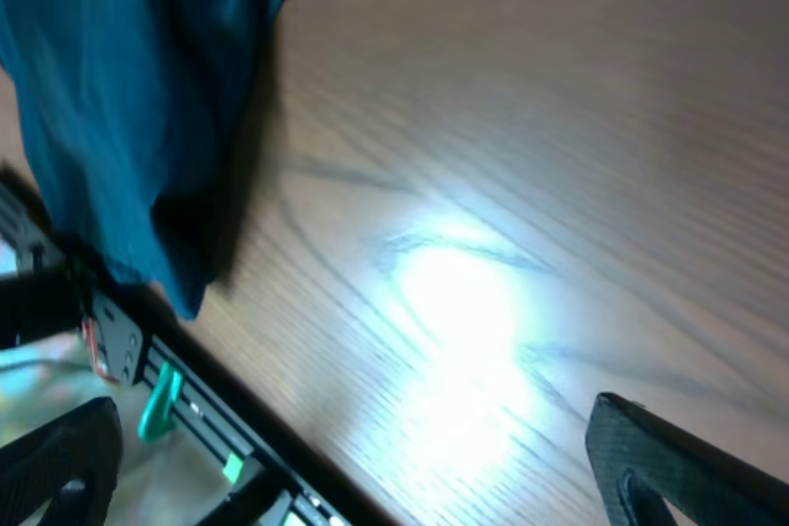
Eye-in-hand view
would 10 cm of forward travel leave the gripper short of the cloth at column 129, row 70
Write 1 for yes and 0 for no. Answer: 1
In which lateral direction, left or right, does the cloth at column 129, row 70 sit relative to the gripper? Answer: left
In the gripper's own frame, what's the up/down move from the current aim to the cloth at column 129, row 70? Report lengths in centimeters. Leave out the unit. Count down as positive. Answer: -5.9
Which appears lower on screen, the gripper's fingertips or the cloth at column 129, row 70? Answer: the gripper's fingertips
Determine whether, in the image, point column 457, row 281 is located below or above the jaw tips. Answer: above
